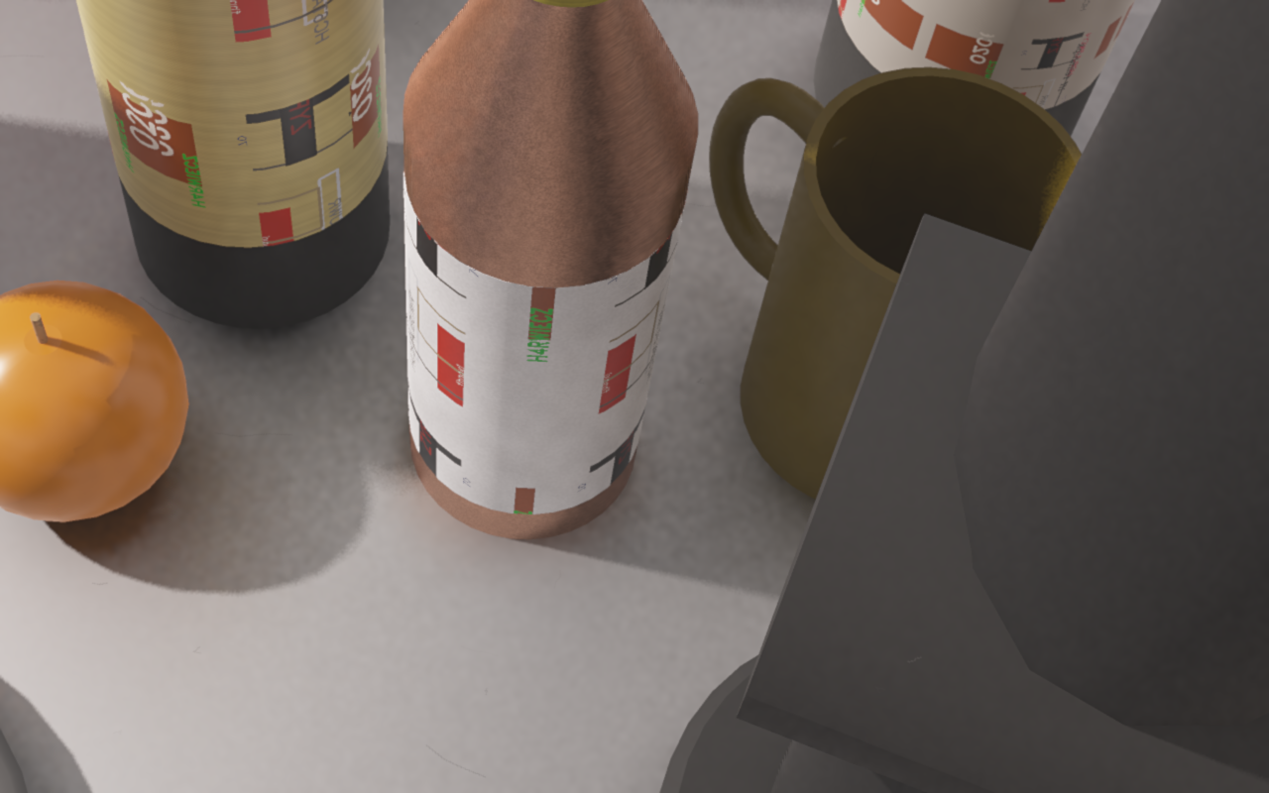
I want to know how far the spot at pixel (987,126) is from the camera.
(A) 803 millimeters
(B) 462 millimeters
=> B
I want to know how far the spot at pixel (454,446) is from the camera.
(A) 458 millimeters
(B) 797 millimeters
=> A
I want to know how far the spot at pixel (417,321) is from the camera.
(A) 113 millimeters
(B) 429 millimeters
(C) 220 millimeters
=> B
